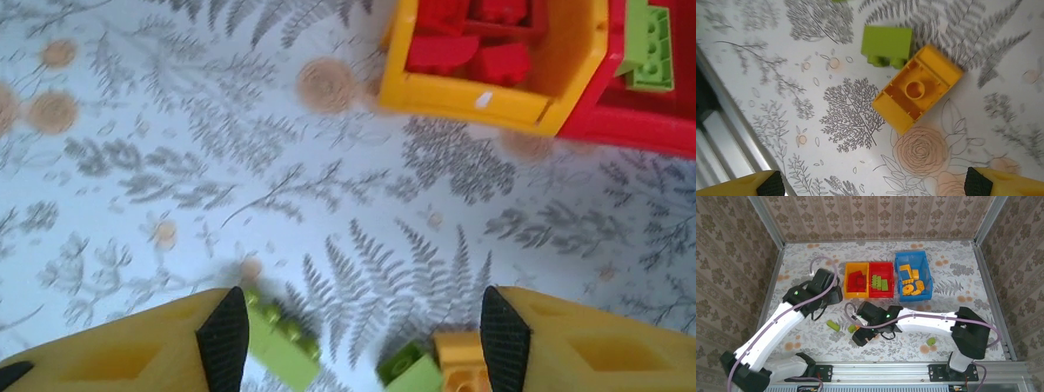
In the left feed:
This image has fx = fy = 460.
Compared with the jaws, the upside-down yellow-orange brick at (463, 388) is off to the right.
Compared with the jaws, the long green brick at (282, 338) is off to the left.
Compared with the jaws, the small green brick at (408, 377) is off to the right.
